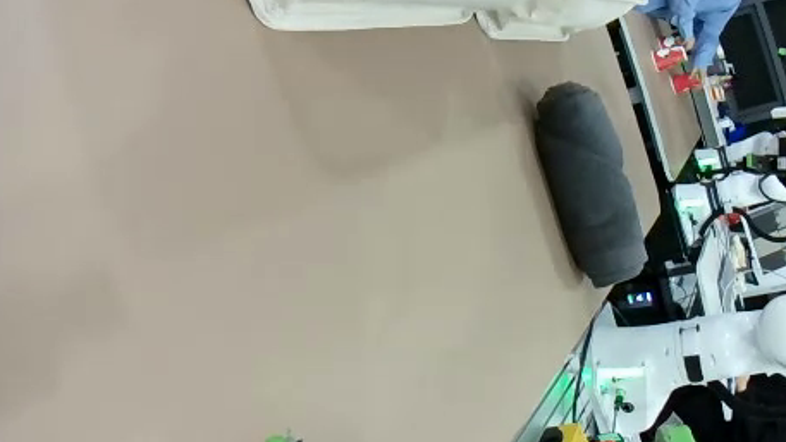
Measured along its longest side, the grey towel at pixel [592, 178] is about 215 mm.
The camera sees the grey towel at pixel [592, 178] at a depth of 608 mm.
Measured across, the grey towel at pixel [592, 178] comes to 80 mm.
